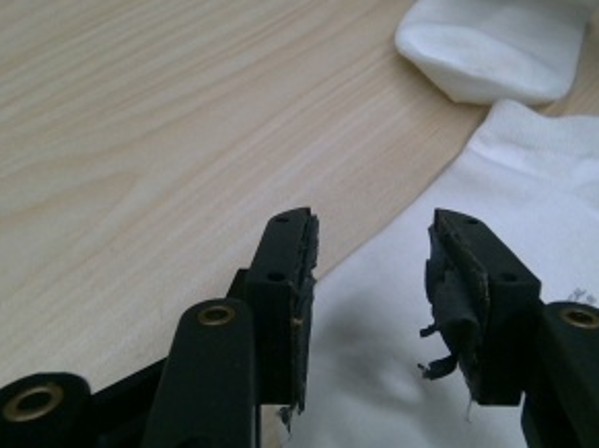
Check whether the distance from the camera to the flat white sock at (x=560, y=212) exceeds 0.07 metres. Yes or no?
yes
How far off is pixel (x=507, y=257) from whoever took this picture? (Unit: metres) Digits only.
0.08
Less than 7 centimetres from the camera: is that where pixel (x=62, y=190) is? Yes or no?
no
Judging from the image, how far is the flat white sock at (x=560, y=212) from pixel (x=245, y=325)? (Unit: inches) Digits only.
5
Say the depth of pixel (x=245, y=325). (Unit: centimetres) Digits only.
7
